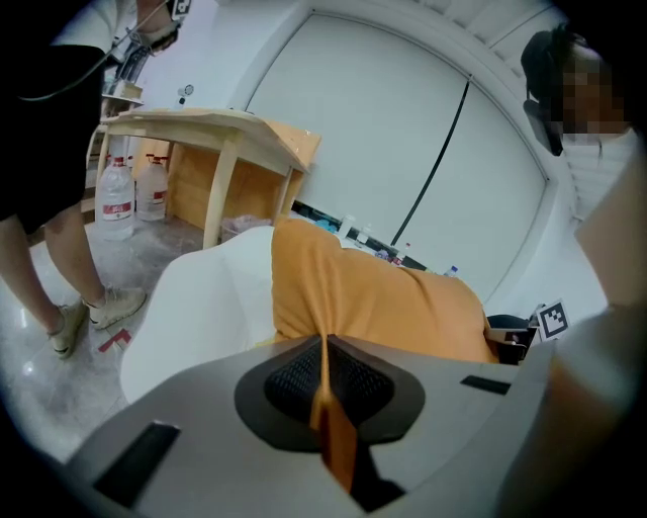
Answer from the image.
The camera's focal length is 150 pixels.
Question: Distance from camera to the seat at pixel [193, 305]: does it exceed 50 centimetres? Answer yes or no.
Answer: no

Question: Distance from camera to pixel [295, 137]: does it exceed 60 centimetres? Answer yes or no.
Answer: yes

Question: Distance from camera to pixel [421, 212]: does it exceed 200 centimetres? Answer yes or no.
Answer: no

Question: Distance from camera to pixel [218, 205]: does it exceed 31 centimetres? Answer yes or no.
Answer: yes

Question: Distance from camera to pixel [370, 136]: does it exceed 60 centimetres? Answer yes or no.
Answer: yes

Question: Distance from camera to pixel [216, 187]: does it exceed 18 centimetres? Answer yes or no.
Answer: yes

